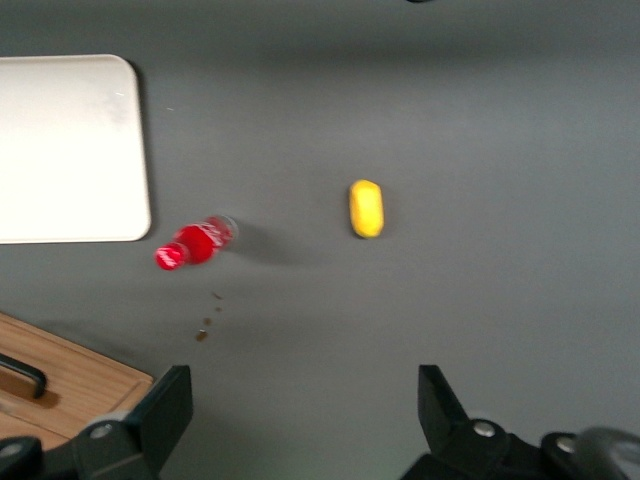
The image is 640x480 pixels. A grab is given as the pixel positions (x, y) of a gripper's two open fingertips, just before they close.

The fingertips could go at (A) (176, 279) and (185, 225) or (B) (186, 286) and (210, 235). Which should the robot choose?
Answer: A

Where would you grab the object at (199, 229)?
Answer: [[174, 229], [197, 267]]

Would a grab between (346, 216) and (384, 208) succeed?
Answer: Yes

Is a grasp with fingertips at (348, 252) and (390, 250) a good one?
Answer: No

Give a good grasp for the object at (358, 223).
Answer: [[344, 211], [386, 207]]

